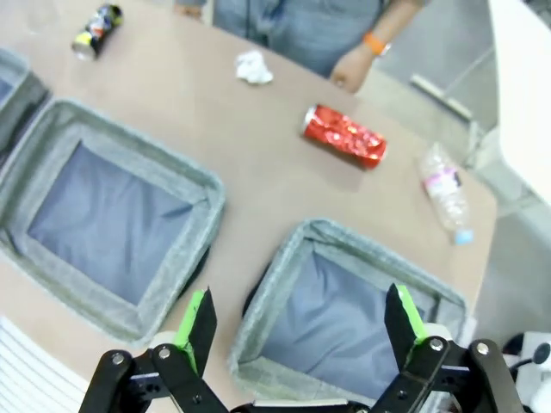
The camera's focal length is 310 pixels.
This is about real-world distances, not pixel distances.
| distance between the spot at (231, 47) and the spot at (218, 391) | 53.6 cm |
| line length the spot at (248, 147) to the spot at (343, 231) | 18.6 cm |
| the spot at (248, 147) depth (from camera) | 45.3 cm |
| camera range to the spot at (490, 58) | 130.8 cm |
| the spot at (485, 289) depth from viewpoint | 148.6 cm |
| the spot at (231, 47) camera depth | 49.3 cm |
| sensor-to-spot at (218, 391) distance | 36.5 cm |
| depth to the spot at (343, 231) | 37.5 cm |
